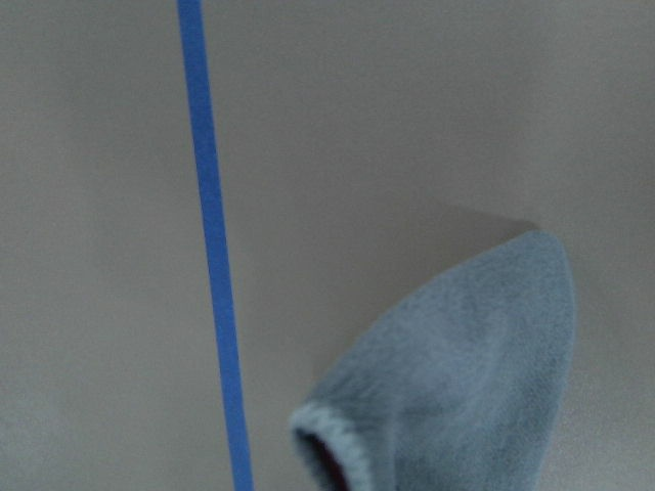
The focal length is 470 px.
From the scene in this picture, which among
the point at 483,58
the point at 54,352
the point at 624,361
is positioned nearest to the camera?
the point at 483,58

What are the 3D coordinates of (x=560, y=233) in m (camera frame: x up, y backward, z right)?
(0.004, -0.193, 0.094)

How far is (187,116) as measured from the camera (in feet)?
0.647

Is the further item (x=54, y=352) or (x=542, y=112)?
(x=54, y=352)

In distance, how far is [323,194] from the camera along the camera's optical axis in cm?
19.9

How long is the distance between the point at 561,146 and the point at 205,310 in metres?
0.166

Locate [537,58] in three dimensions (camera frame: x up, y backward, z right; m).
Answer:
(0.071, -0.180, 0.080)

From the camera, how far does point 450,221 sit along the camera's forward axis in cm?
19.6

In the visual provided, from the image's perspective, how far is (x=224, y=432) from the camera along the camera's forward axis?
22.9 centimetres

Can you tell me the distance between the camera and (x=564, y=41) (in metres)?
0.178

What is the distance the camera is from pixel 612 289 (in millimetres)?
196

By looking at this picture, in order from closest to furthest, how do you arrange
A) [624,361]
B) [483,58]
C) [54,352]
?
[483,58] → [624,361] → [54,352]

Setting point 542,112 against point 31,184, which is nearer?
point 542,112

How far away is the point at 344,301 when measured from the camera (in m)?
0.208

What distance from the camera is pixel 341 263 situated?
205 millimetres

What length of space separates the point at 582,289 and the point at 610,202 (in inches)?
1.48

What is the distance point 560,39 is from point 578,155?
0.045m

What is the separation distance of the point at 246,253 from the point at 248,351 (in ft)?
0.153

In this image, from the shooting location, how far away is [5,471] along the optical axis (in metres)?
0.247

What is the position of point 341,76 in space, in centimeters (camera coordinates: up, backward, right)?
(6.7, -18.8, 0.5)

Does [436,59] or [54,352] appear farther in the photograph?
[54,352]

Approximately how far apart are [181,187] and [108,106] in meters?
0.045

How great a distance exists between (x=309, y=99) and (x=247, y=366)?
0.403 ft
